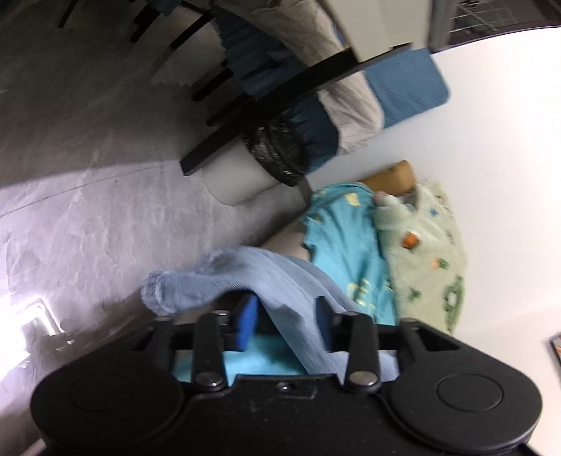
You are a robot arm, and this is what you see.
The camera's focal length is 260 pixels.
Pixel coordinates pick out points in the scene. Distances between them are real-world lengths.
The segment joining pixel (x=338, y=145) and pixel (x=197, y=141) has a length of 44.4 centimetres.
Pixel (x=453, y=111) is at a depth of 86.5 centimetres.
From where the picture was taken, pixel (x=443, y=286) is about 63.7 centimetres away.
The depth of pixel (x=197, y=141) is 77.0 centimetres.
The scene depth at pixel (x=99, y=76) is 47.3 centimetres.
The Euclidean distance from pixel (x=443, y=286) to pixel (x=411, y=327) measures 68.4 centimetres.
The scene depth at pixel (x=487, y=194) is 92.4 centimetres.
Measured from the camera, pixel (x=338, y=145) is 71.2 centimetres away.
